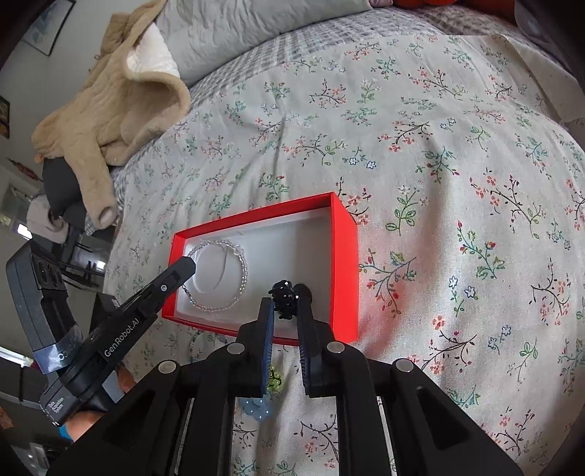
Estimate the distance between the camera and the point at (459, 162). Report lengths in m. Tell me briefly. The depth is 0.145 metres.
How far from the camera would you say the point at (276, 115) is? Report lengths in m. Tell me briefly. It's 0.316 metres away.
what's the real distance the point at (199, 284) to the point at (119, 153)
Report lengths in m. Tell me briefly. Around 0.925 metres, point to point.
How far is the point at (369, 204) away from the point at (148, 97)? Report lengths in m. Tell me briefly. roughly 0.819 metres
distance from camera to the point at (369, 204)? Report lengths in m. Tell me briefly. I'd estimate 0.183 metres.
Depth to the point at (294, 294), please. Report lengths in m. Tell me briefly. I'd estimate 0.138 metres.
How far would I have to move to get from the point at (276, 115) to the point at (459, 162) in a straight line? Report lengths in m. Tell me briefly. My estimate is 0.275 metres.
